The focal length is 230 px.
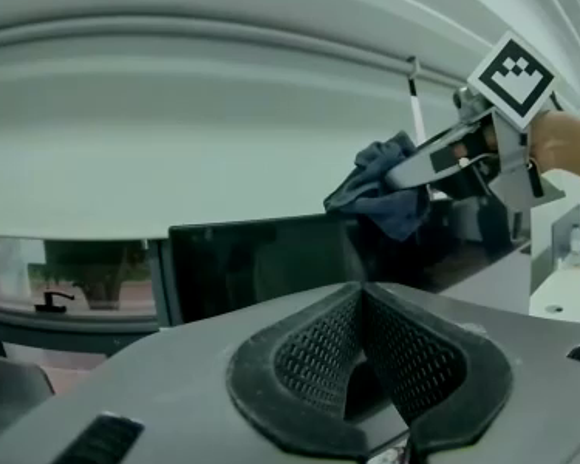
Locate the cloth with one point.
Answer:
(378, 191)

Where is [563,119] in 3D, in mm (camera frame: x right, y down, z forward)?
(240, -85, 100)

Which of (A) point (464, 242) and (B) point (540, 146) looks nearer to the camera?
(B) point (540, 146)

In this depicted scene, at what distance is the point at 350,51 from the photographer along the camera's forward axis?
627 millimetres

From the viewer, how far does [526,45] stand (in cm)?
8.3

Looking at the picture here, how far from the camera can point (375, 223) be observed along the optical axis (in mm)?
233

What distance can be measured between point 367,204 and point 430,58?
0.931 meters

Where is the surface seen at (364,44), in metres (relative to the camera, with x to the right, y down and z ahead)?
(0.234, -0.664, 0.624)

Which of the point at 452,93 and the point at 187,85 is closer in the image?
the point at 187,85

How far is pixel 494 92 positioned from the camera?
0.372 feet

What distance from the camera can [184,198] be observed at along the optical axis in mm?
586

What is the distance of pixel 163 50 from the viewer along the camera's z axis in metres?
0.531

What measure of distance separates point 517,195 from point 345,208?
6.80 inches

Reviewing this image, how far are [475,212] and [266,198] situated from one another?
493 mm

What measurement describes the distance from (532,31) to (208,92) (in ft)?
5.225

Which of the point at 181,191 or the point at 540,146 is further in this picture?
the point at 181,191

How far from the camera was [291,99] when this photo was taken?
0.630 metres

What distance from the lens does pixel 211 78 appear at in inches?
22.55

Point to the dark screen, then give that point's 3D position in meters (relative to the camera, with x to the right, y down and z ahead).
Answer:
(257, 254), at (-0.028, 0.019, 0.212)
